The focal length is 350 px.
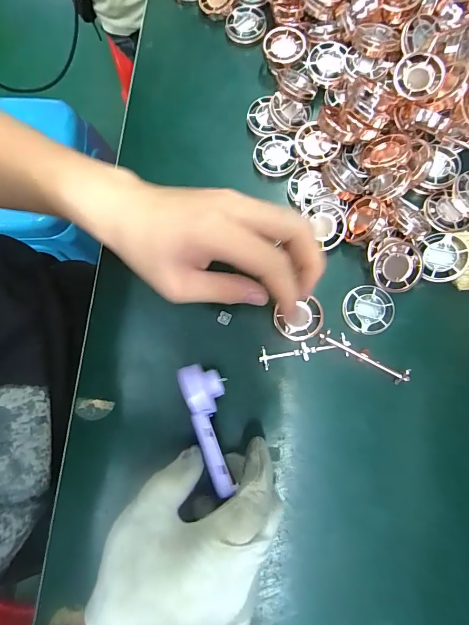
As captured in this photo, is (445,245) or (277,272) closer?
(277,272)

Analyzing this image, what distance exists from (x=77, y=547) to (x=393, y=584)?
9.08 inches

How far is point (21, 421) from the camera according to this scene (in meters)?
0.288

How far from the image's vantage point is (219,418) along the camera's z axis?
0.273 meters

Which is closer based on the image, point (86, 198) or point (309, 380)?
point (86, 198)

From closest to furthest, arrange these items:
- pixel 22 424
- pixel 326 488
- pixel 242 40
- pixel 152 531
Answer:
pixel 152 531
pixel 326 488
pixel 22 424
pixel 242 40

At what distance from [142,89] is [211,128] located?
85 mm

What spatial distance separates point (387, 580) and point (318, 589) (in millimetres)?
48

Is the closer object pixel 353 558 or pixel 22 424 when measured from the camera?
pixel 353 558

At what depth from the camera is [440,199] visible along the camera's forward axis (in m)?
0.294

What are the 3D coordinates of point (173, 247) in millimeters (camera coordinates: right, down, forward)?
(-36, -39, 208)

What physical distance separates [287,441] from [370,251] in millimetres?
162

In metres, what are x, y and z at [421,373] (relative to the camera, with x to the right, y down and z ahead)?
(0.144, 0.047, 0.270)

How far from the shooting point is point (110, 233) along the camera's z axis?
23.4cm

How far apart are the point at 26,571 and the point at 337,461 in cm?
36.5

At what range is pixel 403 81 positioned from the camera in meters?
0.295

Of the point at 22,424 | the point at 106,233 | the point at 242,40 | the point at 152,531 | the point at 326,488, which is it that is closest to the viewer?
the point at 152,531

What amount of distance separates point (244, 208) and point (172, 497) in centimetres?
18.2

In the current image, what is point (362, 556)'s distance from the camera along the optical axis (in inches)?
9.65

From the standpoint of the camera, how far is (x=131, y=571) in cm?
19.4

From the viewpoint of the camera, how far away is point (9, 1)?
1.466 metres

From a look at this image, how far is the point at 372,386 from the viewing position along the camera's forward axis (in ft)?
0.902

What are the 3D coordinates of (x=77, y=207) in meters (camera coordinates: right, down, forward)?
(-0.106, -0.071, 0.238)
